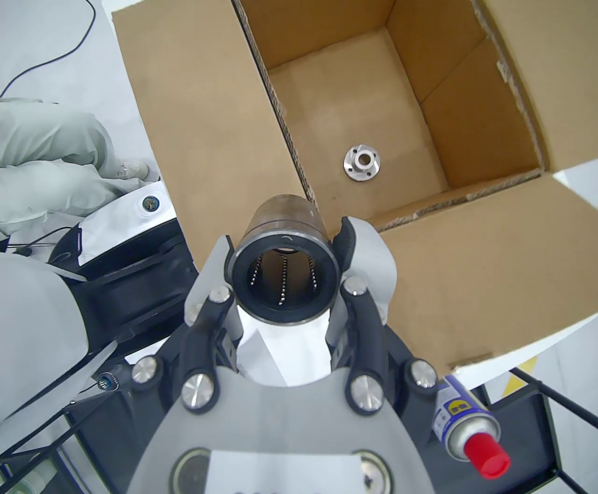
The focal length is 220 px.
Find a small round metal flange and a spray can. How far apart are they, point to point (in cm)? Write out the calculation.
Small round metal flange: at (362, 160), depth: about 34.8 cm
Spray can: at (468, 431), depth: about 21.2 cm
Difference across the image: about 33.8 cm
Depth difference = 34.8 - 21.2 = 13.6 cm
Distance = sqrt(difference across the image^2 + depth difference^2) = sqrt(33.8^2 + 13.6^2) = 36.4 cm
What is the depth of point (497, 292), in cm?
19.4
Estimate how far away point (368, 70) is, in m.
0.342
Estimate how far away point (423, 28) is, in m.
0.265
